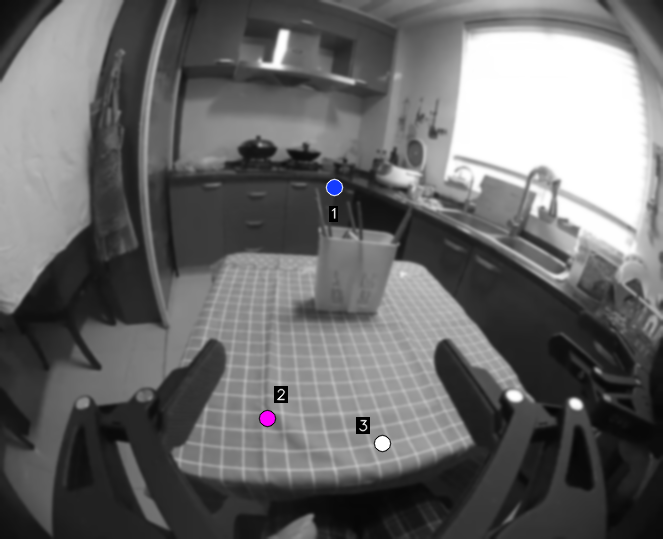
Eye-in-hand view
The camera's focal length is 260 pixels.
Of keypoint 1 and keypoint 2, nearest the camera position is keypoint 2.
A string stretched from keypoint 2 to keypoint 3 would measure 6.0 in.
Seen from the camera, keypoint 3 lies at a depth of 10.6 in.
